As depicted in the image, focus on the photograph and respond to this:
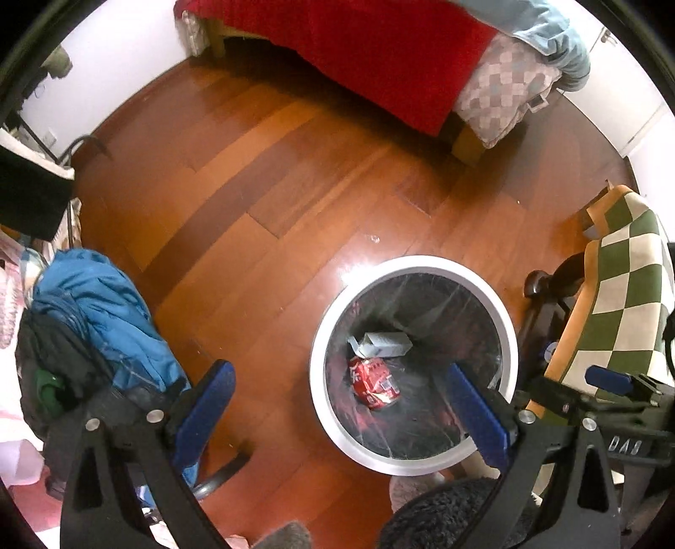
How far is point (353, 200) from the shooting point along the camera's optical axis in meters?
0.610

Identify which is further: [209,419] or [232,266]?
[232,266]

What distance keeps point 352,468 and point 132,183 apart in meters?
1.041

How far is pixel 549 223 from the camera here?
64.6 centimetres

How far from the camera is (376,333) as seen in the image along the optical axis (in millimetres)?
455

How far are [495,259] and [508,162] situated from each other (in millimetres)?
430

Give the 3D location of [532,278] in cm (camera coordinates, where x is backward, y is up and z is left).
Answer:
(-56.4, 2.1, -52.3)

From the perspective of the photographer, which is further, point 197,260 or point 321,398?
point 197,260

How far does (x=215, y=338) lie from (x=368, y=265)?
1.219 feet

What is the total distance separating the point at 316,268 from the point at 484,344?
1.231 ft

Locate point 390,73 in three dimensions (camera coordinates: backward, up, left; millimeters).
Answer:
(-503, 562, -133)

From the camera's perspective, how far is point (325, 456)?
454 millimetres

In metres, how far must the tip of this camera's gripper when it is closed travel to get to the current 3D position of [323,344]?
0.119

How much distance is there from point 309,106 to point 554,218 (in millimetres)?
932

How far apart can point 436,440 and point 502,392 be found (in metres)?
0.103

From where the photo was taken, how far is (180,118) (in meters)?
0.694

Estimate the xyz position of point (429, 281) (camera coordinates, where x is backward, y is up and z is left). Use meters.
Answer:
(-0.303, 0.007, -0.109)

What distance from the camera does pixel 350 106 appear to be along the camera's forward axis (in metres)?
0.713

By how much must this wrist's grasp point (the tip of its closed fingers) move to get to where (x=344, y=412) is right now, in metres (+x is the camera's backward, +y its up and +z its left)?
(-0.165, -0.122, -0.006)

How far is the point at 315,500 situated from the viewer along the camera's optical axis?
1.383ft

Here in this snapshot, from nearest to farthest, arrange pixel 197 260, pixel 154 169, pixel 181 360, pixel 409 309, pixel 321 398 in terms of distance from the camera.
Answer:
pixel 321 398
pixel 409 309
pixel 181 360
pixel 197 260
pixel 154 169

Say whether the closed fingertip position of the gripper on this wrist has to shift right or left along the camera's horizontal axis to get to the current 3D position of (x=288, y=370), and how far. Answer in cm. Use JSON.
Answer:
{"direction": "left", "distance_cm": 10.5}

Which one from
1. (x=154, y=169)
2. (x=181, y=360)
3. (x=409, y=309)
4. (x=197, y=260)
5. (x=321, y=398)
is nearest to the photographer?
(x=321, y=398)

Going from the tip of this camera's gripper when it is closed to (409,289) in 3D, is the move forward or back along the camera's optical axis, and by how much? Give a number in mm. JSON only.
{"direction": "forward", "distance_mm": 199}

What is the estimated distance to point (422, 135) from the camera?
69.2 cm

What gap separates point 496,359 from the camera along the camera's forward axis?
275 millimetres
